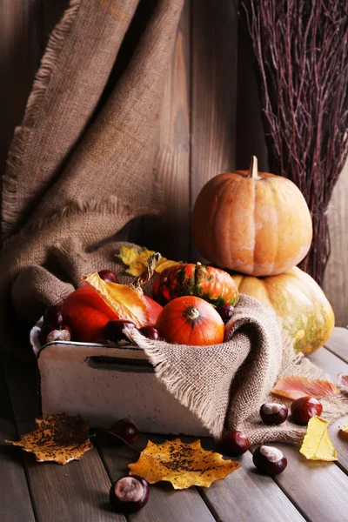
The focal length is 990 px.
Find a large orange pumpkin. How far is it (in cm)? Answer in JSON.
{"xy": [251, 222], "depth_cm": 114.1}
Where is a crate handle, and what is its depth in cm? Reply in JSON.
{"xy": [119, 364], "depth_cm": 89.3}
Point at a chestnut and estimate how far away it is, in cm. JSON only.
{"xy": [129, 494], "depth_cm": 80.0}
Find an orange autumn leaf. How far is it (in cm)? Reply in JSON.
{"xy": [181, 464], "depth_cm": 85.7}
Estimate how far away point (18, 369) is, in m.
1.084
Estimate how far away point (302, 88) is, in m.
1.222
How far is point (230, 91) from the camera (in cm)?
130.8
